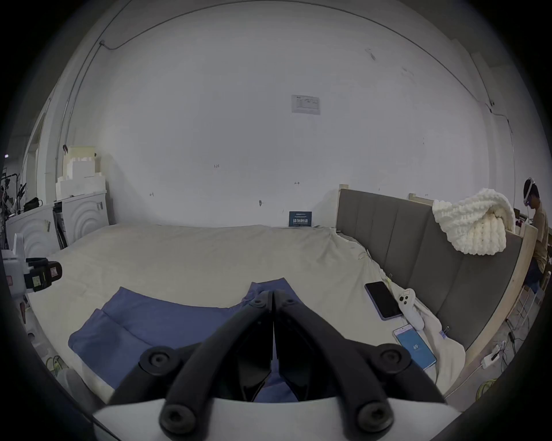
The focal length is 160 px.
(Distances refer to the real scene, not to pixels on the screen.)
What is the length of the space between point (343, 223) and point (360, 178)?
1.511 ft

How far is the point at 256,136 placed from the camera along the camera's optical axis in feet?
3.613

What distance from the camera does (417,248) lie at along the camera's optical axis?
39.0 cm

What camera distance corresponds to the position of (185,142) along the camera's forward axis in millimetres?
1081

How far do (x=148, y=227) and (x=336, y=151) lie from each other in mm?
1604

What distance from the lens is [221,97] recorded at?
100.2 cm

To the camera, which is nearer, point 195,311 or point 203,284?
point 195,311

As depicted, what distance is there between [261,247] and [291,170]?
64.5cm

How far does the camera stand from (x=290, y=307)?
7.9 centimetres

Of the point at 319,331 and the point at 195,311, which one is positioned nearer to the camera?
the point at 319,331

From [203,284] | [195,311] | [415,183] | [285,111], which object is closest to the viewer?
[195,311]

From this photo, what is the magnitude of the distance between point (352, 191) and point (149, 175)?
63.24 inches

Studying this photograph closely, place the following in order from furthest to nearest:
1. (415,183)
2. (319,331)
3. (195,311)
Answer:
(415,183)
(195,311)
(319,331)

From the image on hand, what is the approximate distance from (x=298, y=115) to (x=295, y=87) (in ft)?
0.878

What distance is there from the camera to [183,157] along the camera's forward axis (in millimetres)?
1109

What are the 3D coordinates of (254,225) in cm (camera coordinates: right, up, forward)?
(-16.8, -3.2, 123.1)

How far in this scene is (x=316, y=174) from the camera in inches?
46.68

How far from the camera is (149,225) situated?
1.106m

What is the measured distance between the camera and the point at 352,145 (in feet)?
3.715

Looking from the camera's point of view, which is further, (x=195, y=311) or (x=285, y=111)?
(x=285, y=111)

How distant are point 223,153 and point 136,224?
984 mm

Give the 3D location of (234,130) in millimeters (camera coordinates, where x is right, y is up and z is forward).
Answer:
(-315, 677, 1082)

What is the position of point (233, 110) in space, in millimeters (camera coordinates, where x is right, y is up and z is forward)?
(-323, 848, 1037)
